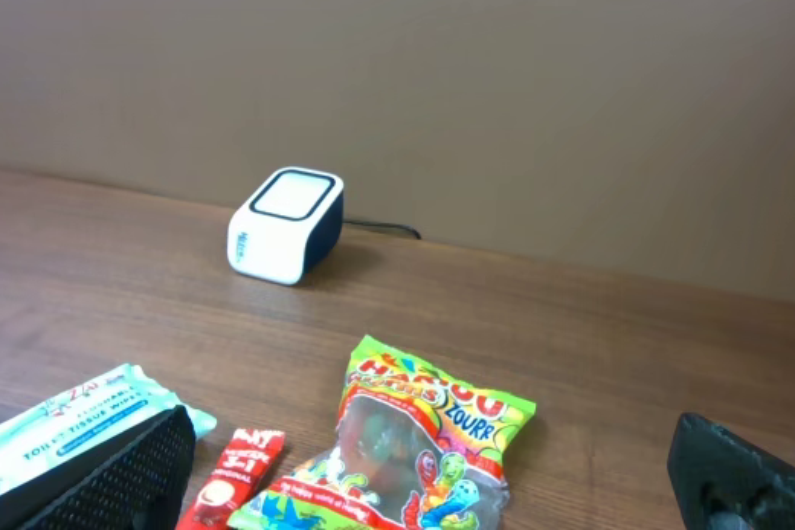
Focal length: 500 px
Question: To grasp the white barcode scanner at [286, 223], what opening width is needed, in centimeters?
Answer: I'd estimate 10.9 centimeters.

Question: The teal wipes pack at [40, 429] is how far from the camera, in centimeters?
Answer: I'd estimate 26.1 centimeters.

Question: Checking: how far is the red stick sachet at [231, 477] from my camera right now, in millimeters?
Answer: It's about 282 millimeters away.

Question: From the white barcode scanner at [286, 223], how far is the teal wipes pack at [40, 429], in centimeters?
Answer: It's about 27.3 centimeters.

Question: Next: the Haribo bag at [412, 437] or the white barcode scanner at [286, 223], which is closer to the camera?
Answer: I'd say the Haribo bag.

